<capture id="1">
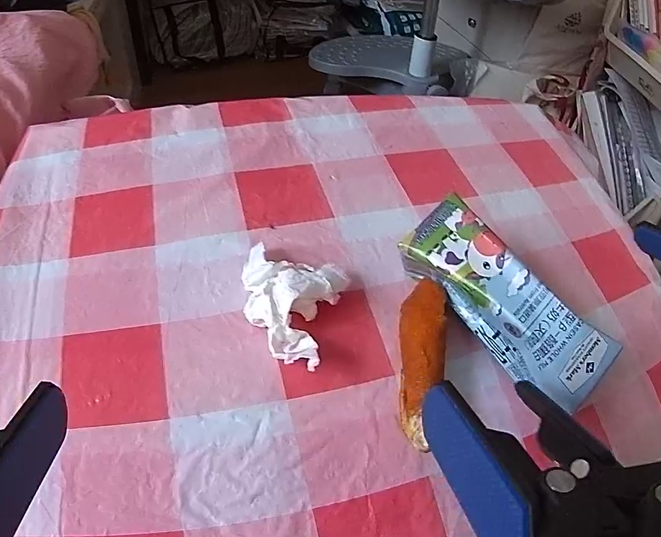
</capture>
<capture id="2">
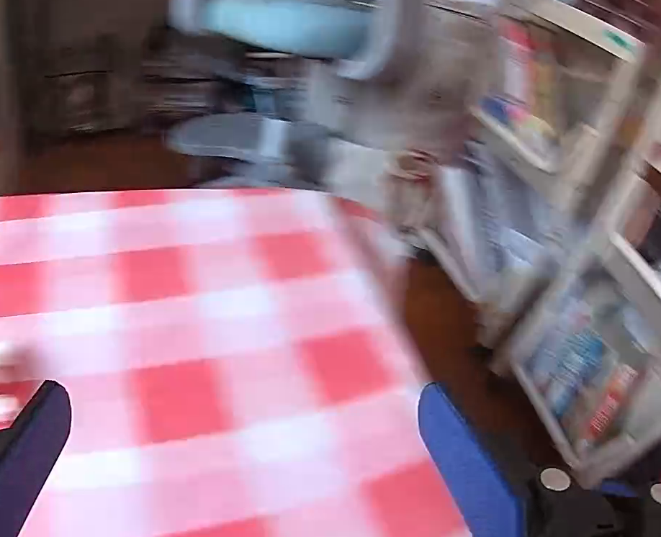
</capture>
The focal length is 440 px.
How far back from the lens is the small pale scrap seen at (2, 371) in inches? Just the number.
8.2
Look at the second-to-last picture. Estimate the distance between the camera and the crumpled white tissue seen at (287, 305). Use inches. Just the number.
8.3
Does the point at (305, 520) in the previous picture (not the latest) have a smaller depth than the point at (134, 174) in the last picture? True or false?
true
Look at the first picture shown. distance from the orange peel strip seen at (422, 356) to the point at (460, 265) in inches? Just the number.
1.8
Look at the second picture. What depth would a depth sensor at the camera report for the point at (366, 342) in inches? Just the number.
11.9
